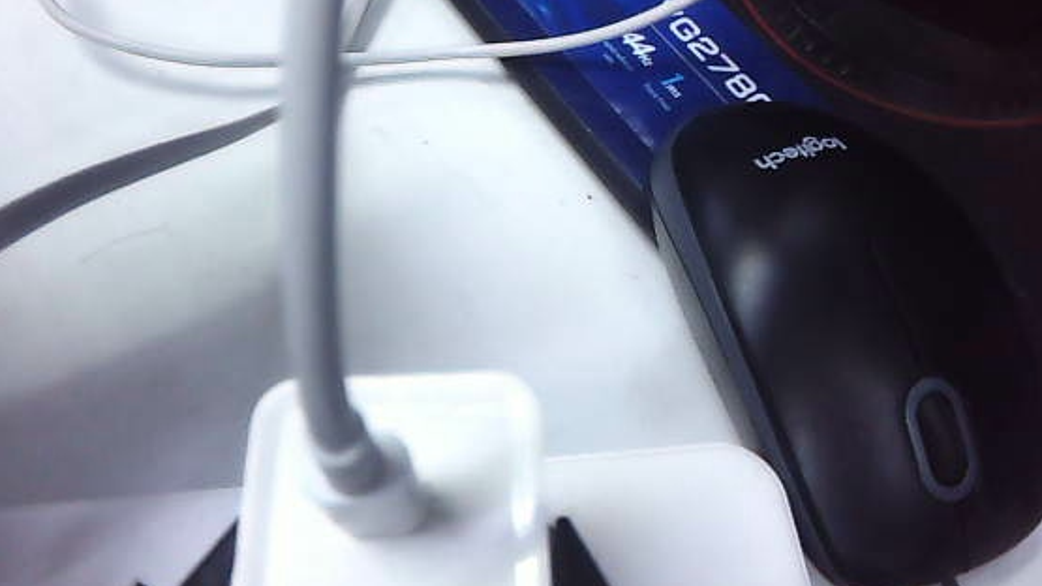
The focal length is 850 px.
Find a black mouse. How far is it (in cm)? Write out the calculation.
Position in the image: (868, 337)
Edges: (743, 106), (983, 561)
Apparent size = √((983 - 743)² + (561 - 106)²) = 514 px
Physical size ≈ 9.4 cm
Distance from the camera = focal length × physical size / apparent size = 850 × 9.4 / 514 = 15.5 cm
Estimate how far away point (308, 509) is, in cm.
8.8
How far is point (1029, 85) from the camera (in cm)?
20.6
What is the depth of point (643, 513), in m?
0.139
